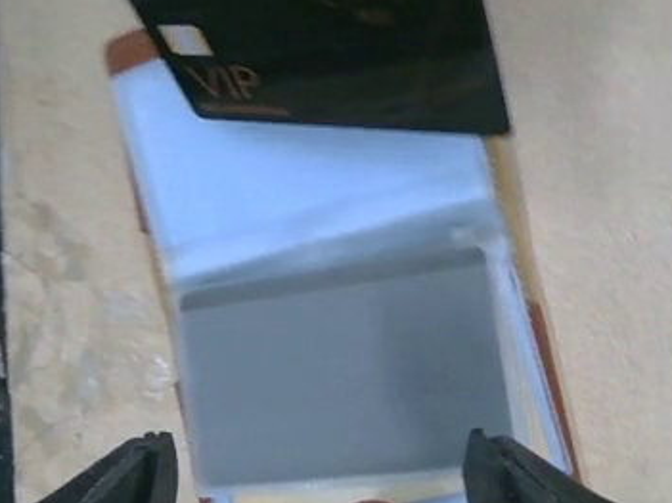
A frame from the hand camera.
Compared with the spot at pixel (347, 370), the spot at pixel (69, 192) is farther from the lens by 0.04m.
The depth of the spot at pixel (579, 6) is 0.21m.
In the depth comparison of the spot at pixel (117, 318) and the spot at pixel (613, 102), the closer one is the spot at pixel (613, 102).
